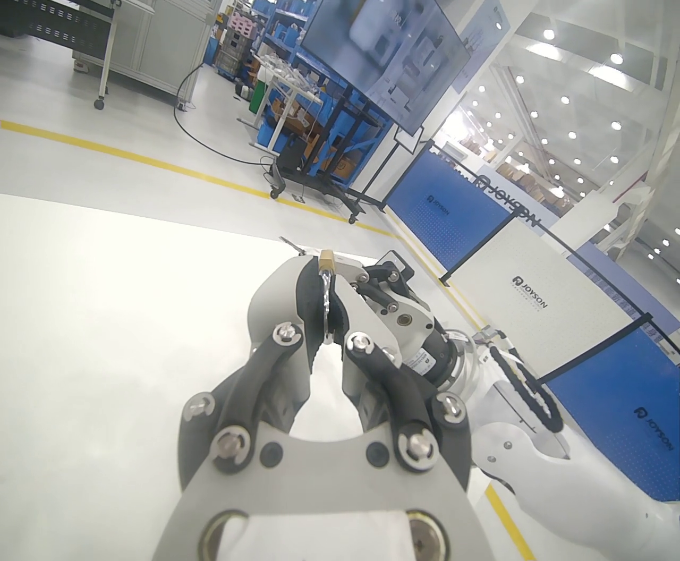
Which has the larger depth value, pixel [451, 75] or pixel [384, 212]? Pixel [384, 212].
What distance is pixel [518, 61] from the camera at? 12.0 ft.
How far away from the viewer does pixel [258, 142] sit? 9.7 ft.
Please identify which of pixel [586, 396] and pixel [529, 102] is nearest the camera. Pixel [586, 396].
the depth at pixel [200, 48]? 6.7 ft.
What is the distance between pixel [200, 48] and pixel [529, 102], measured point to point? 17.5 ft.
